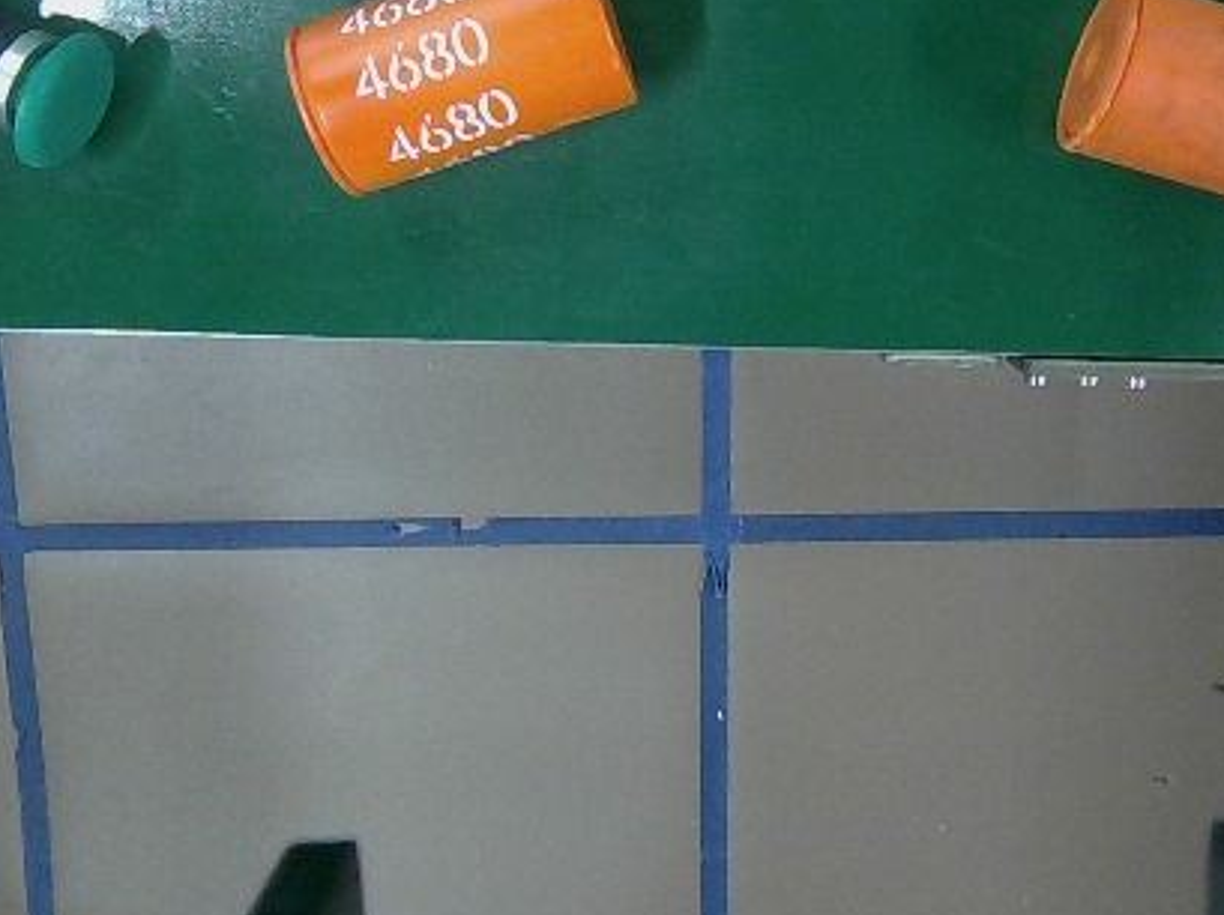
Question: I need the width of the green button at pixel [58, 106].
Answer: Approximately 2.5 centimeters.

